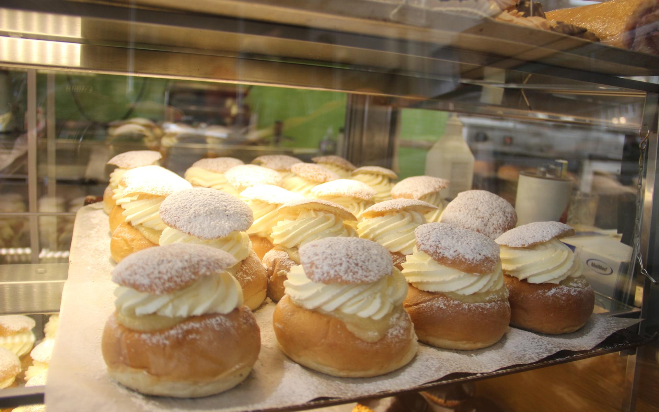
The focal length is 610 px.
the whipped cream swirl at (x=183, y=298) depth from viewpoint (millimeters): 364
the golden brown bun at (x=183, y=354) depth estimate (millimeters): 353
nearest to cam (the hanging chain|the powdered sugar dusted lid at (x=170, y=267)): powdered sugar dusted lid
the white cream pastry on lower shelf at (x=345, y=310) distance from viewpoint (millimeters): 400
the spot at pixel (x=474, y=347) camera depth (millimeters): 451
